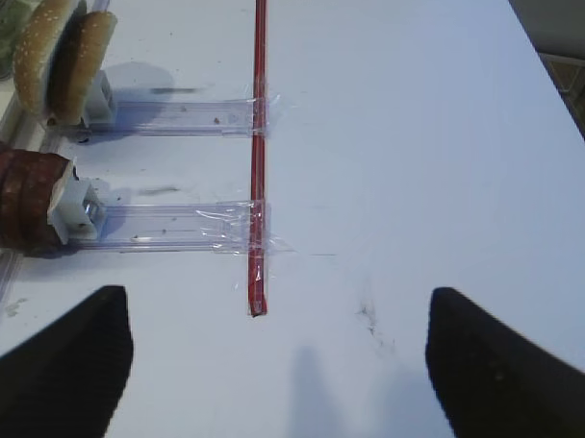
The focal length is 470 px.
Locate the red strip and estimate the distance from the camera (inches). If it isn't there, say "none".
Answer:
column 257, row 150, 15 inches
Give the pixel coordinates of any patties. If it isn't there, say "none".
Answer:
column 12, row 198
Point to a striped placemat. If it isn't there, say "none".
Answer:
none
